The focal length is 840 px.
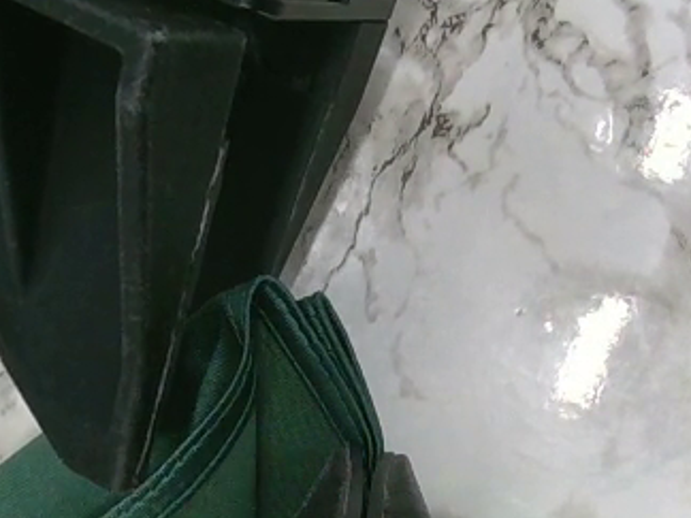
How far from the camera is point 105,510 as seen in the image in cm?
17.2

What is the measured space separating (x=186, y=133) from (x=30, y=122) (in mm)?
24

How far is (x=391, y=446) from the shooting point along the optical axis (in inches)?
7.13

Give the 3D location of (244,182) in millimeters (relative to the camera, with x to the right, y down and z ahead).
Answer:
(-19, -14, 162)

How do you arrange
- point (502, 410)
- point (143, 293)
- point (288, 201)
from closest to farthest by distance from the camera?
point (143, 293) → point (288, 201) → point (502, 410)

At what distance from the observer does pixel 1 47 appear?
0.108m

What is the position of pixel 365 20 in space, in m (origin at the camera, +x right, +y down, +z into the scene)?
(0.004, -0.042, 0.154)

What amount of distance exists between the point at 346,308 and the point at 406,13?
0.067 metres

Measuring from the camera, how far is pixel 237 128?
0.159 meters

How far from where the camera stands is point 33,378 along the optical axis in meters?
0.135

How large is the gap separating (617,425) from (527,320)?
3.2 centimetres

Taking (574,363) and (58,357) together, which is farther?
(574,363)

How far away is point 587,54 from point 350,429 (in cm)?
10.2

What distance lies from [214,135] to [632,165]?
0.114m

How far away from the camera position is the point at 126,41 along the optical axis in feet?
0.311

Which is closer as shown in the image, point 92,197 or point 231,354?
point 92,197

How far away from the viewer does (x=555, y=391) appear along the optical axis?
18.4cm

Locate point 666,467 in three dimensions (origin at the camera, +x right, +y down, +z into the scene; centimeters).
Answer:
(7.3, 4.7, 18.2)

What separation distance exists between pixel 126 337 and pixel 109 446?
0.072 feet

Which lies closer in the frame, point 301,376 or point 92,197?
point 92,197

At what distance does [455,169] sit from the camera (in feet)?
0.623

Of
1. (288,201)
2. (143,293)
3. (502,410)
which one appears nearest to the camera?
(143,293)

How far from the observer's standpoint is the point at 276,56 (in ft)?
0.504
